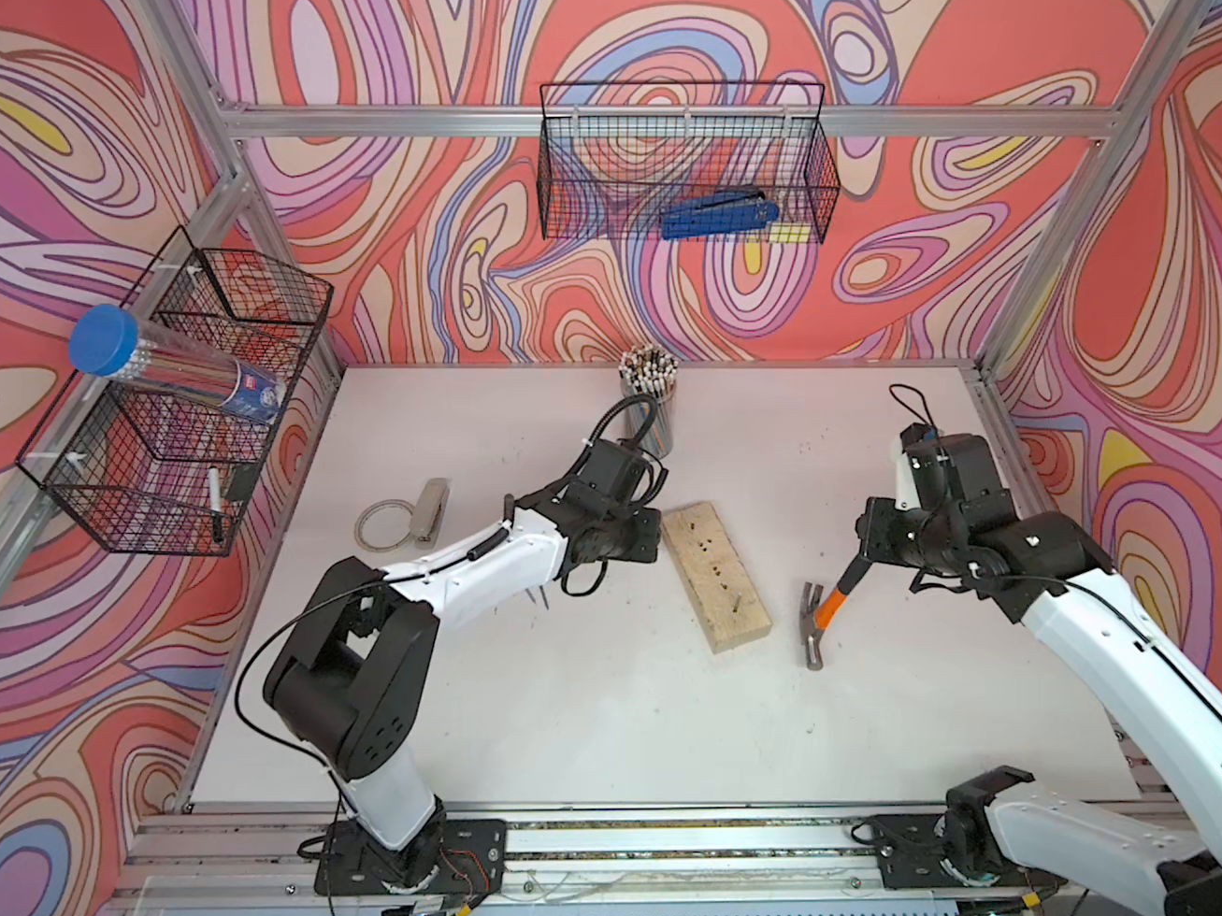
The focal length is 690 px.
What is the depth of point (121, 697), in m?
0.751
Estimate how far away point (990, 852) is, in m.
0.644
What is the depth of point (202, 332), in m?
0.771
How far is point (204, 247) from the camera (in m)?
0.836
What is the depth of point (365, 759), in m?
0.466
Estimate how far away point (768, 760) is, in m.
0.821
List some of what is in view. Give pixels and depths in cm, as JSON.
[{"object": "clear bottle blue cap", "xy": [107, 339], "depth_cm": 63.0}]
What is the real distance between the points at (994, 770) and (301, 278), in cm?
96.3
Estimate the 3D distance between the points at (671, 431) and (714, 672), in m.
0.386
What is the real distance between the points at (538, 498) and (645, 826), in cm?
41.5
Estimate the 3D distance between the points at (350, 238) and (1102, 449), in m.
1.160
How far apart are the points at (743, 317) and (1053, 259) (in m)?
0.489
